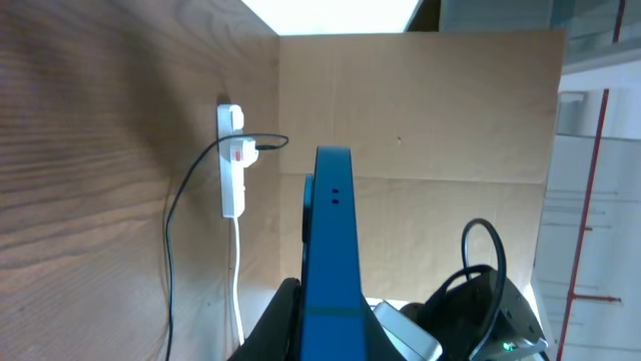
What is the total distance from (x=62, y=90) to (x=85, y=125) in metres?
0.035

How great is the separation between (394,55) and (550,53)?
39.5 cm

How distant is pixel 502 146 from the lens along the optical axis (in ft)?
2.909

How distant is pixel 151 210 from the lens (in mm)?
391

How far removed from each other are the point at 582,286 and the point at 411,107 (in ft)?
9.642

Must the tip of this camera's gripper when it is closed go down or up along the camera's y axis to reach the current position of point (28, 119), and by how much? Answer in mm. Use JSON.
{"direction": "up", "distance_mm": 79}

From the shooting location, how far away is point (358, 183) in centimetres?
97.7

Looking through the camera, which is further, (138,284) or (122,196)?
(138,284)

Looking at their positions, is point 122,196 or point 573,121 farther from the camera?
point 573,121

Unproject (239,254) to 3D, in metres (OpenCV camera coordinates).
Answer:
(-0.179, 0.157, 0.699)

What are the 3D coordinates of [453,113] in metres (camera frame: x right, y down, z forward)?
(0.358, -0.185, 0.895)

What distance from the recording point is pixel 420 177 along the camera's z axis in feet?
3.085

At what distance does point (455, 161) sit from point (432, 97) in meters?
0.191

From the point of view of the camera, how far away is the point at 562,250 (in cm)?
276.3

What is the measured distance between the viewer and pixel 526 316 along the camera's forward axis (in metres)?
0.249

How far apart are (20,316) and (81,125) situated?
157 mm

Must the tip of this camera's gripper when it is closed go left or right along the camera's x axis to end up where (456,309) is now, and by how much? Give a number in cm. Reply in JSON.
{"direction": "right", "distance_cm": 10.5}

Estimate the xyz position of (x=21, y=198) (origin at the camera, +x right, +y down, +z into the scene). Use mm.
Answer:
(-223, 13, 238)

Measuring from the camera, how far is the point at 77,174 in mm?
285

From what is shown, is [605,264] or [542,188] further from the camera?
[605,264]

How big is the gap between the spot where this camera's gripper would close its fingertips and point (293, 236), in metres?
0.976

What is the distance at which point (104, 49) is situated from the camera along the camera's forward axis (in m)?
0.309

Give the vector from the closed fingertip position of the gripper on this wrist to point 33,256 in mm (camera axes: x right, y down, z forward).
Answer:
(-222, 24, 153)

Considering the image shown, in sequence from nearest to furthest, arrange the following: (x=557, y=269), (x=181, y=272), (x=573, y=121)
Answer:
(x=181, y=272)
(x=573, y=121)
(x=557, y=269)

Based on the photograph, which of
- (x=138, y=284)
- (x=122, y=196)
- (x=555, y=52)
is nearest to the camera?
(x=122, y=196)

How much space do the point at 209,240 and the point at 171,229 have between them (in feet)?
0.399

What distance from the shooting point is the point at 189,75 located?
467 mm
